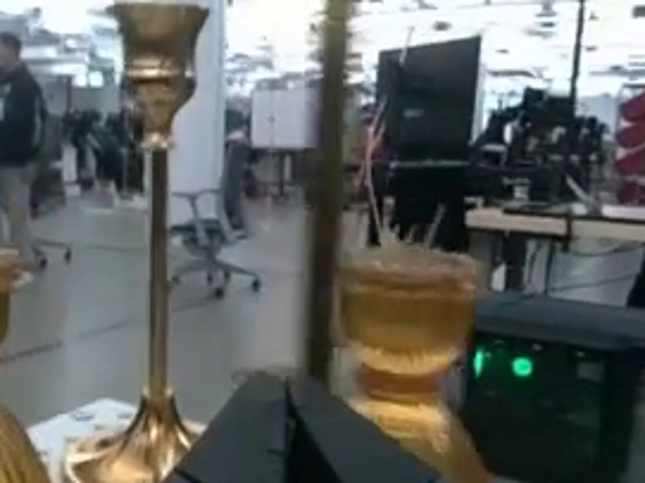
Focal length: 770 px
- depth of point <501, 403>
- approx. 253.1 cm
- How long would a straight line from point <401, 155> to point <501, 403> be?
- approx. 127.9 cm
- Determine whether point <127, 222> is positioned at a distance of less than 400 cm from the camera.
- no
